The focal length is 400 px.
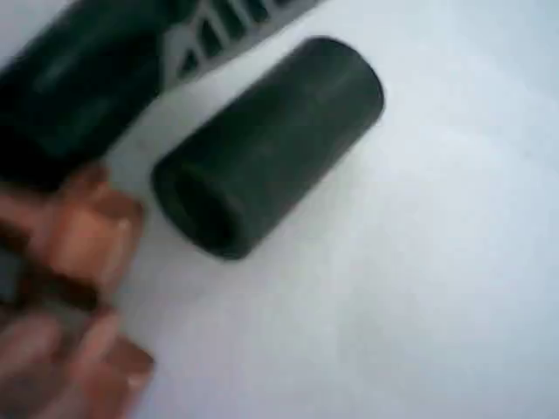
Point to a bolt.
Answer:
(83,236)

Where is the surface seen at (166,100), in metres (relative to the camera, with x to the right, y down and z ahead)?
(-0.041, -0.039, 0.151)

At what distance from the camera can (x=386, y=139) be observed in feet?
0.49

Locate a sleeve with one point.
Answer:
(270, 145)

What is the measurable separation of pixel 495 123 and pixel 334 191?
62 mm

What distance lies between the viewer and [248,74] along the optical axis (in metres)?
0.14

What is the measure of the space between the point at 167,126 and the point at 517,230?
0.468ft

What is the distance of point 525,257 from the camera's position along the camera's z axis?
15.9 cm

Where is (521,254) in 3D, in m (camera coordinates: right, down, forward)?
(0.098, 0.020, 0.159)

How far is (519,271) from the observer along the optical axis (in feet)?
0.53

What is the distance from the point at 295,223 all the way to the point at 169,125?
6.5cm

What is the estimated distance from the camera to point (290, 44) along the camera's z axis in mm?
139

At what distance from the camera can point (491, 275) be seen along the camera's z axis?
16.4 cm

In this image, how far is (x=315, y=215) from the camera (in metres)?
0.16

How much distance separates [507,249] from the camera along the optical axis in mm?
159
